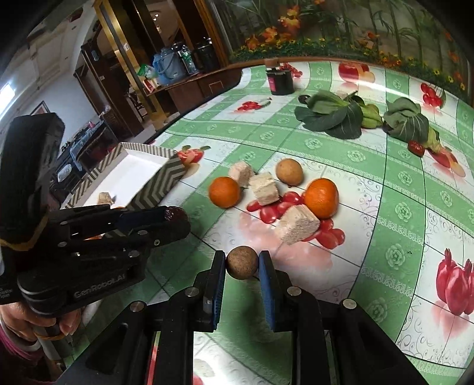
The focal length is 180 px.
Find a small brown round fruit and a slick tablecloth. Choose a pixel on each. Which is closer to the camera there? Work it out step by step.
Small brown round fruit: pixel (242, 263), depth ≈ 11.0 cm
Slick tablecloth: pixel (385, 207), depth ≈ 13.1 cm
Depths: 11.0 < 13.1
Closer: small brown round fruit
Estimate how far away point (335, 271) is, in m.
0.118
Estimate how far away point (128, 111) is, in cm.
277.7
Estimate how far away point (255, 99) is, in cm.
35.9
